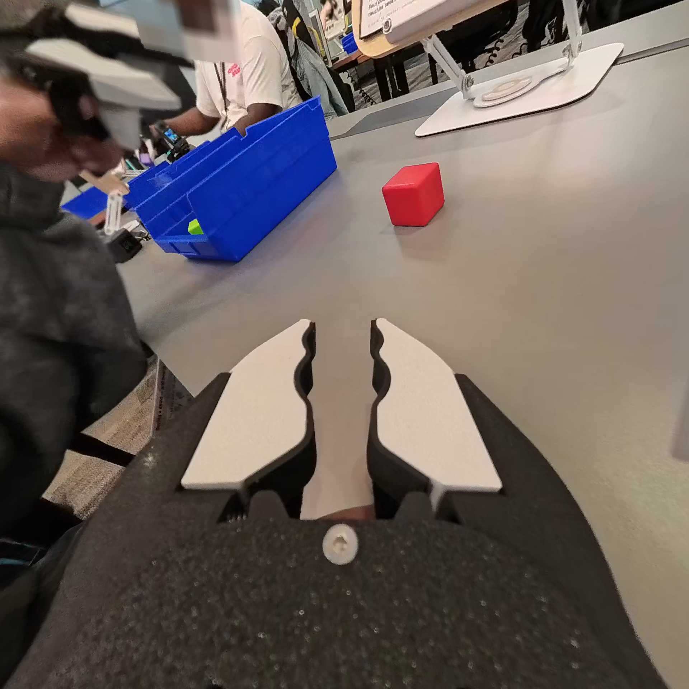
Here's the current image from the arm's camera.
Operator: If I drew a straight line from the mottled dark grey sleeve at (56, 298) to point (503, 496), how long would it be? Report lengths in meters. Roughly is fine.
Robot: 0.39 meters
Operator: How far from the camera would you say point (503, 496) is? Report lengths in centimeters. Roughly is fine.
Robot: 6 centimeters
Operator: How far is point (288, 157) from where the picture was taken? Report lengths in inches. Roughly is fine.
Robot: 17 inches
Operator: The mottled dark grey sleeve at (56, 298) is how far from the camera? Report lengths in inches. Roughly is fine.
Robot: 11 inches
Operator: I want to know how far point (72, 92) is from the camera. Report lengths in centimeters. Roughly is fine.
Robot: 22 centimeters
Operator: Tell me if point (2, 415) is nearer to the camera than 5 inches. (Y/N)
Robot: N
